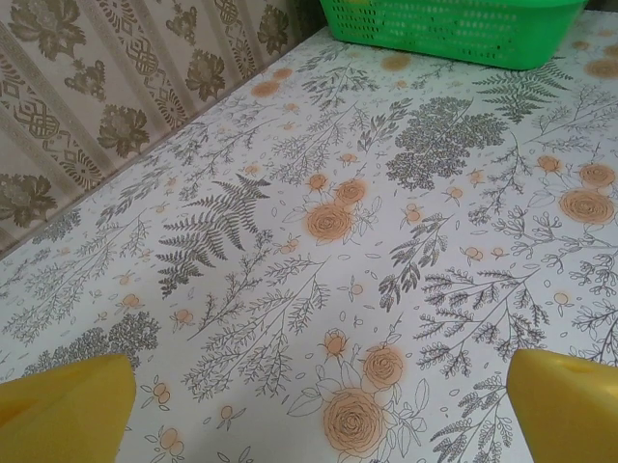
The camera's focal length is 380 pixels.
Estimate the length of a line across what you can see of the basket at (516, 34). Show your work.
True size: about 30.0 cm
Opposite edges: (333, 34), (564, 34)
Size in the image = 564 - 333 = 231 px
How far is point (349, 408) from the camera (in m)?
0.25
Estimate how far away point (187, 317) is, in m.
0.32
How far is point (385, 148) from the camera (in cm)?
40.3
